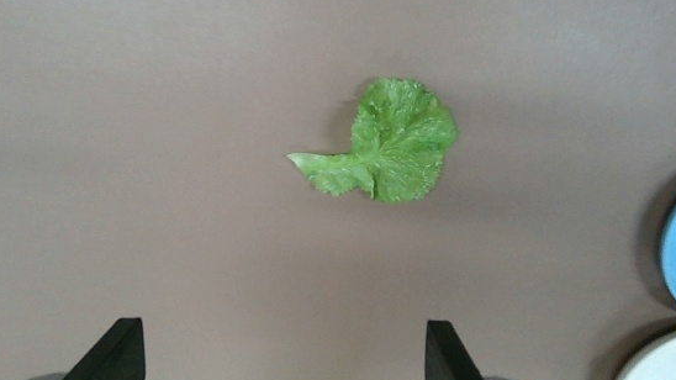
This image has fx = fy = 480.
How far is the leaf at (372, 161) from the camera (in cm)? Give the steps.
True size ≈ 14.3 cm
Edges: (335, 195), (439, 102)
Size in pixels = sqrt((439 - 335)^2 + (195 - 102)^2) = 140 px
Depth = focal length * true size / size in pixels = 480 * 14.3 / 140 = 49.0 cm
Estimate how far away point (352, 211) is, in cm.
52.2
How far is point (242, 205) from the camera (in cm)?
51.8
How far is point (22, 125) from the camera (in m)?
0.493
